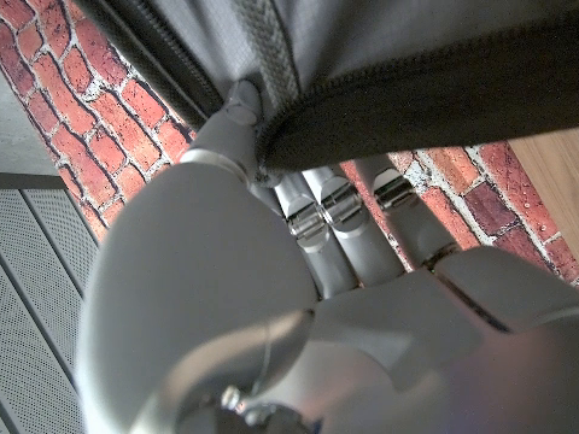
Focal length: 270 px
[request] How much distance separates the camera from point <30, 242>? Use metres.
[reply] Approximately 1.212 m.
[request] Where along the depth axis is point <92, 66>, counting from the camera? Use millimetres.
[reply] Approximately 593 mm.
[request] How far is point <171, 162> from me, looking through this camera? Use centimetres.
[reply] Approximately 59.8 cm.
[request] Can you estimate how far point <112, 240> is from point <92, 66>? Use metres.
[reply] Approximately 0.716 m.
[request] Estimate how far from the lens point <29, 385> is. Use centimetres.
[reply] Approximately 97.1 cm.
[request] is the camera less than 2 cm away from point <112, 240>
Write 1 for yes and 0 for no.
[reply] 0
